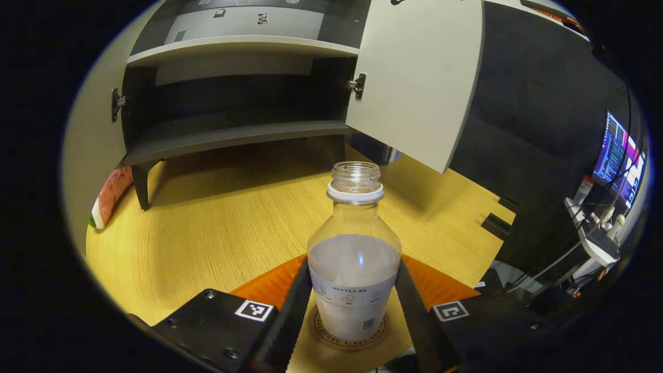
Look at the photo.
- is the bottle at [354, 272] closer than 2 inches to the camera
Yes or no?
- No.
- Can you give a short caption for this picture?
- A gripper holds an open bottle of cloudy liquid in front of a small cabinet with its doors open.
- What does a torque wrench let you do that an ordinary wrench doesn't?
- It lets you tighten a bolt or nut to a chosen torque.
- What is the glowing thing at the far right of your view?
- A lit screen
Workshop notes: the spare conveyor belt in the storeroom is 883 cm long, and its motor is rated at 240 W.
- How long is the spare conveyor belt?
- The spare conveyor belt is 883 cm long.
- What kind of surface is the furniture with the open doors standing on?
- A yellowish, wood-look surface
